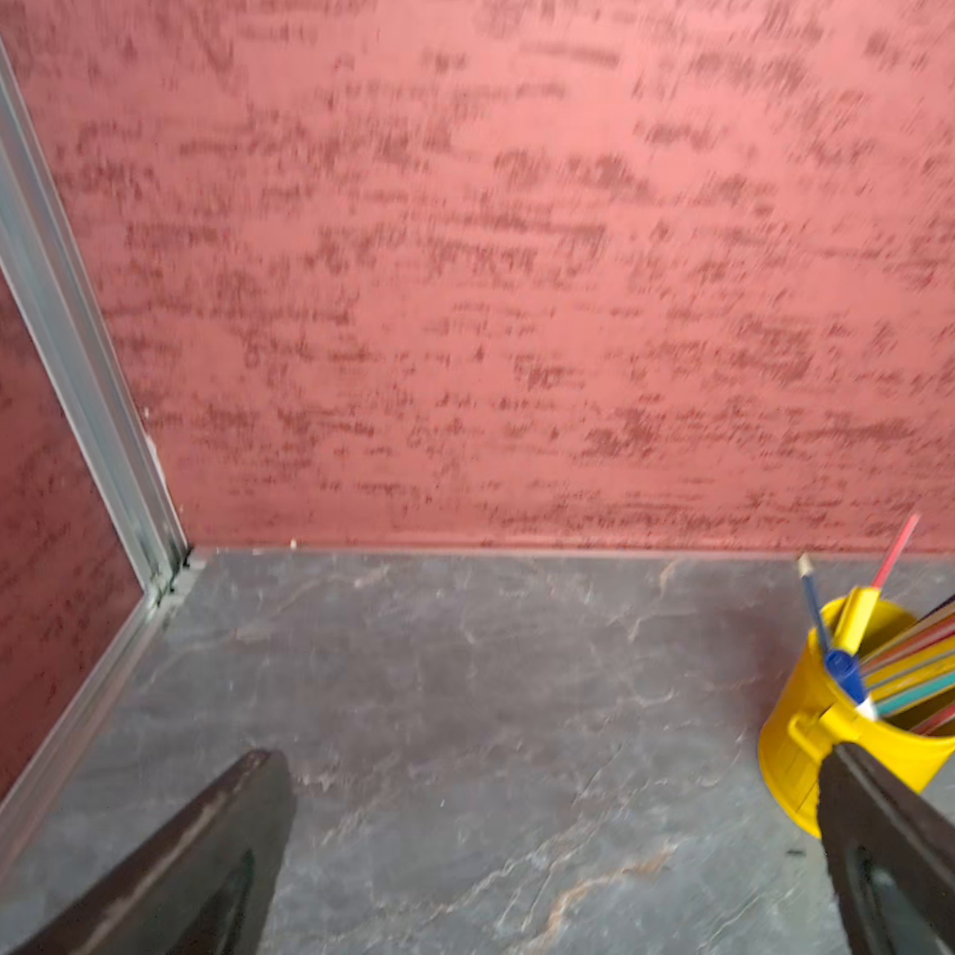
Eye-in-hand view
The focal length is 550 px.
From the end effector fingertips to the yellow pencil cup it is 0.284 m.
